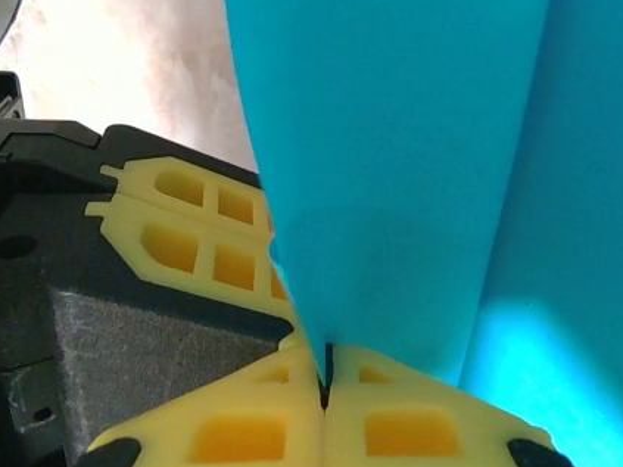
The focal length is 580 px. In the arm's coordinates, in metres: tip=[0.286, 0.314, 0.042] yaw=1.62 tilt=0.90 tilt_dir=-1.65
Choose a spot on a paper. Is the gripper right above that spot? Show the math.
Paper: at (413, 49)
Where the gripper would land: (453, 304)
Gap right in the picture ≈ 0.008 m (measured parallel to the ground, though from here the point appears left of the landing spot)
Gap up in the picture ≈ 0.053 m
Picture right, in the arm's axes = (cos(yaw), sin(yaw)) = (cos(1.62), sin(1.62)) = (-0.049, 0.999)
Picture up, in the arm's axes = (-sin(yaw), cos(yaw)) = (-0.999, -0.049)
Move = gap right · picture right + gap up · picture up = 0.008 · (-0.049, 0.999) + 0.053 · (-0.999, -0.049) = (-0.053, 0.005) m
New position = tip + move = (0.286, 0.314) + (-0.053, 0.005) = (0.233, 0.319) m
Distance to move = √((-0.053)² + 0.005²) = 0.053 m
Lined up (within 0.02 m)? 0.053 ≥ 0.02, so no
